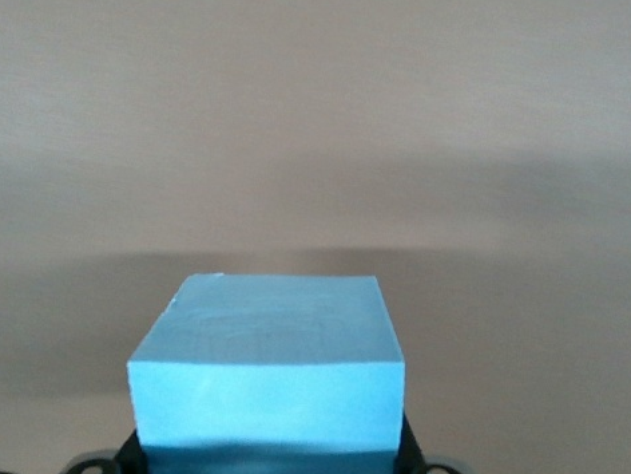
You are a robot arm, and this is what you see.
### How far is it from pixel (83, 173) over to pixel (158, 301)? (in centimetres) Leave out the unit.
6.9

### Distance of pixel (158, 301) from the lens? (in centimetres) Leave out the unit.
24.9

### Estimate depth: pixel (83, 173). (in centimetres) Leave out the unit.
23.7

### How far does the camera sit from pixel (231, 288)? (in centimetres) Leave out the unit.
15.4

